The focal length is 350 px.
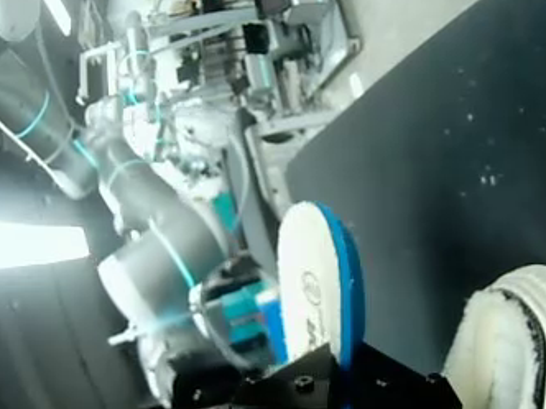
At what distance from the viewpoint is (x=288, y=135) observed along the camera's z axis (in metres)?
1.46

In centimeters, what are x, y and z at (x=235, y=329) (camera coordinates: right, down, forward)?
(-23.8, 73.1, 197.3)

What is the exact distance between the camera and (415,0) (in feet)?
3.73

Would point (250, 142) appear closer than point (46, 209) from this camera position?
Yes

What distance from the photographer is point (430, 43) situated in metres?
0.22

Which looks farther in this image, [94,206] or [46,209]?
[94,206]

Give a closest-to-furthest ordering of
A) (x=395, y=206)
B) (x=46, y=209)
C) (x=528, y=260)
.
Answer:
1. (x=528, y=260)
2. (x=395, y=206)
3. (x=46, y=209)

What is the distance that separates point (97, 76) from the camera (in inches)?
201.26

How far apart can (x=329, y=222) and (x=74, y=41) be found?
6489mm

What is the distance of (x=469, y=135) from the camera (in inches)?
7.97

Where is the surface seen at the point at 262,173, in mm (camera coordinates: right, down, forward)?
(-42, -120, 1343)

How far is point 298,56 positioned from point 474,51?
7.556 ft

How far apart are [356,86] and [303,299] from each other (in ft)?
6.19

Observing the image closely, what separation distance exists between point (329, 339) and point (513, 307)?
0.11 meters

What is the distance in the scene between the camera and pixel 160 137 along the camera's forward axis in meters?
2.27

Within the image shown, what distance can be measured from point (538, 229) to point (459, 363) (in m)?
0.10

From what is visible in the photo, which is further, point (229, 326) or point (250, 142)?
point (229, 326)

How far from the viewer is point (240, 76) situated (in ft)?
11.55

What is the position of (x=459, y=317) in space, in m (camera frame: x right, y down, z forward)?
(0.157, 0.098, 0.256)

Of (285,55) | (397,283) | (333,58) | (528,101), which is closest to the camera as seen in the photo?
(528,101)

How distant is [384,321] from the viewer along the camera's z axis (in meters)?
0.43

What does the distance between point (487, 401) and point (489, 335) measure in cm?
5.9

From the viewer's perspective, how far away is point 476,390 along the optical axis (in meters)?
0.17
